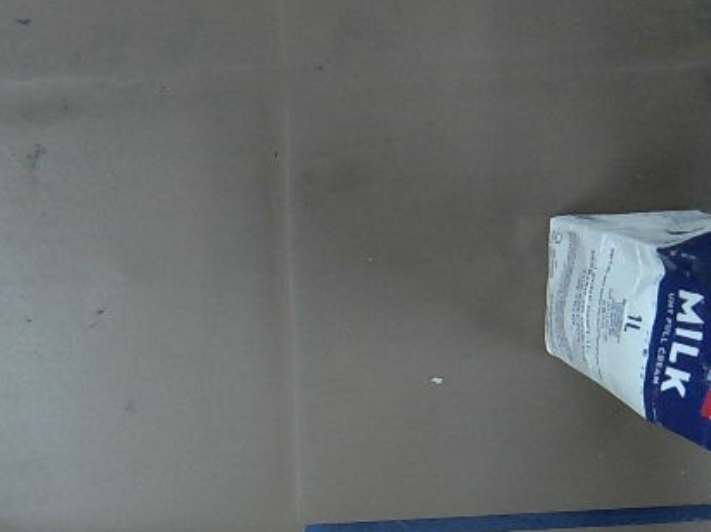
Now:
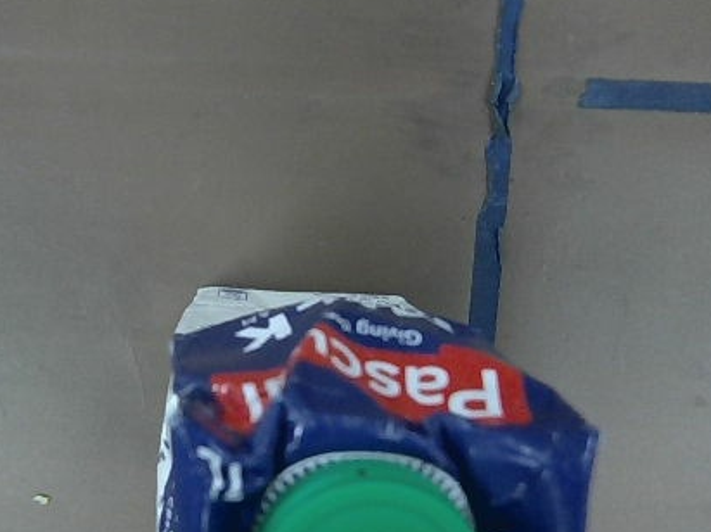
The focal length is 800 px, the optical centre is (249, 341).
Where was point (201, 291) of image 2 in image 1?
[555, 219]
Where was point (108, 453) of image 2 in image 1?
[483, 343]
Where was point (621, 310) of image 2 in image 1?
out of view
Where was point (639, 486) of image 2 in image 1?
out of view
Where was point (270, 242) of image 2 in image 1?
[601, 180]
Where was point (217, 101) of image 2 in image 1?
[563, 80]
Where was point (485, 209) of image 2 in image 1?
out of view
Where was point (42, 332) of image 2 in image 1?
[436, 260]
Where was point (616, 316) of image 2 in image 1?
out of view
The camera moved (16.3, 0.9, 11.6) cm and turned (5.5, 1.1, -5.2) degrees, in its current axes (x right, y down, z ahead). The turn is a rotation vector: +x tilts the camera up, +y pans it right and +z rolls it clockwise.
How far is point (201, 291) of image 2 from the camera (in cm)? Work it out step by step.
Match in image 1: (555, 219)
Lens distortion: small
With the camera's turn undone = (555, 219) rotated by (-5.5, -1.1, 5.2) degrees = (541, 324)
Shift in x = 541 - 201 = 340 px
Pixels from centre = 541 - 249 = 292 px
Depth = (focal length * move right - pixels from centre * move ahead) / shift = (800 * 16.3 - 292 * 11.6) / 340 = (13040 - 3387.2) / 340 = 9652.8 / 340 = 28.4 cm
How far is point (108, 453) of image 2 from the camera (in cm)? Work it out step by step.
Match in image 1: (483, 343)
Lens distortion: small
With the camera's turn undone = (483, 343) rotated by (-5.5, -1.1, 5.2) degrees = (463, 440)
Shift in x = 463 - 108 = 355 px
Pixels from centre = 463 - 249 = 214 px
Depth = (focal length * move right - pixels from centre * move ahead) / shift = (800 * 16.3 - 214 * 11.6) / 355 = (13040 - 2482.4) / 355 = 10557.6 / 355 = 29.7 cm
